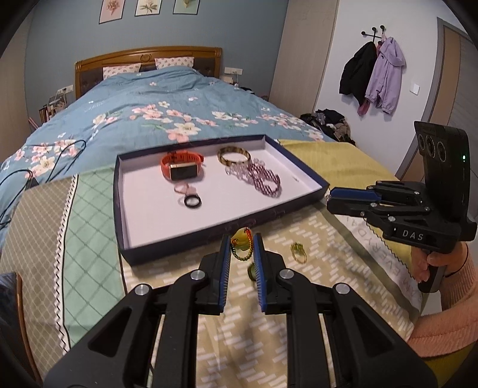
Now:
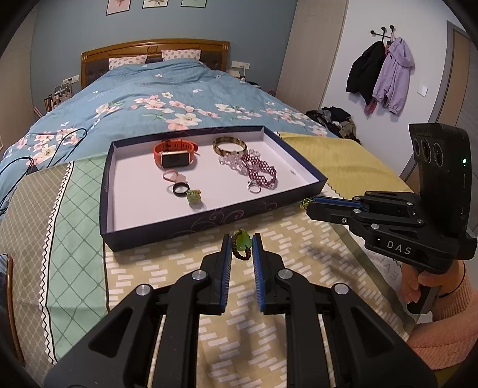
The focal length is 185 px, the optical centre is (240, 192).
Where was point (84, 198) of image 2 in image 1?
[93, 213]
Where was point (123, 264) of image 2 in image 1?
[143, 278]
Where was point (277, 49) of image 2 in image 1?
[269, 54]
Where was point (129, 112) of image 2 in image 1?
[128, 123]
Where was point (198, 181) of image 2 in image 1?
[208, 192]
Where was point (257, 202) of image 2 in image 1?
[268, 211]
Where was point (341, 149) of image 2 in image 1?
[338, 153]
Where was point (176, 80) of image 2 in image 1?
[170, 88]
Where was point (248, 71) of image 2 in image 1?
[241, 77]
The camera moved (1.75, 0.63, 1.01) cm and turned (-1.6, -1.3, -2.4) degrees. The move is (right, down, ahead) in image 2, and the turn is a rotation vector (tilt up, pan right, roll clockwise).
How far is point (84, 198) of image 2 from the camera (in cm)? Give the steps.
In image 1: (93, 213)
Lens distortion: too large to triangulate
Depth by eye ≈ 18.0 cm
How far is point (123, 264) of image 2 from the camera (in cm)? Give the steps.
In image 1: (143, 278)
Lens distortion: too large to triangulate
Depth by eye ≈ 14.0 cm
